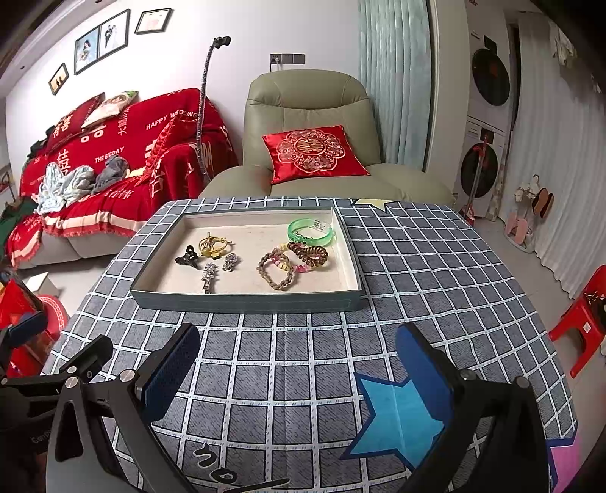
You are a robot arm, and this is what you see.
Give the range difference of the beige armchair at (311,125) relative to the shallow grey-green tray at (242,302).
a: 36.4 cm
b: 56.1 cm
c: 133.2 cm
d: 86.4 cm
Answer: d: 86.4 cm
What's the camera's distance to the blue star sticker at (398,415)?
a: 16.4 cm
b: 4.3 cm
c: 8.4 cm
d: 32.0 cm
Answer: a: 16.4 cm
depth of the spot at (347,153)
a: 541.5 cm
b: 97.7 cm
c: 172.9 cm
d: 306.0 cm
Answer: b: 97.7 cm
Is it the spot at (287,283) or the spot at (327,333) that's farther from the camera?
a: the spot at (287,283)
b: the spot at (327,333)
Answer: a: the spot at (287,283)
between the spot at (149,220) and the spot at (340,188) which is further from camera
a: the spot at (149,220)
b: the spot at (340,188)
Answer: b: the spot at (340,188)
